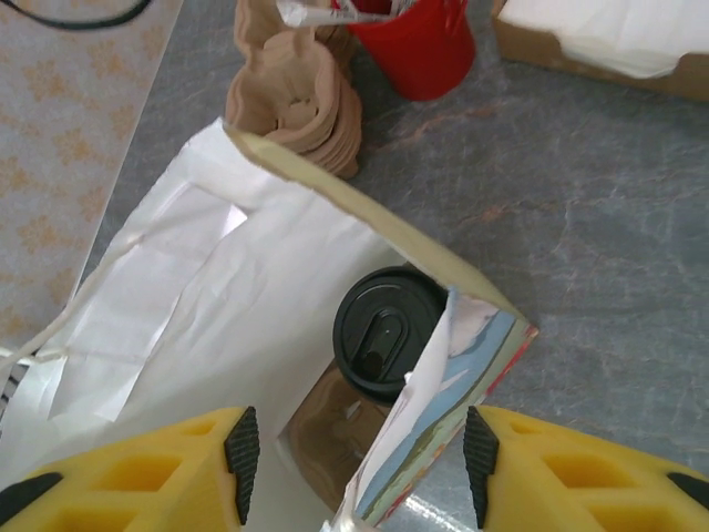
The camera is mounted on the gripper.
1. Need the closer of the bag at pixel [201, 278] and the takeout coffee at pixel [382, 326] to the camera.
That's the bag.
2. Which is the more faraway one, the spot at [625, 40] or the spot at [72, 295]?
The farther one is the spot at [72, 295].
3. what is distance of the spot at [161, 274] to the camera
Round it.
Roughly 20 cm.
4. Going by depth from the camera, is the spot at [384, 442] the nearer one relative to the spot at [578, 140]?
yes
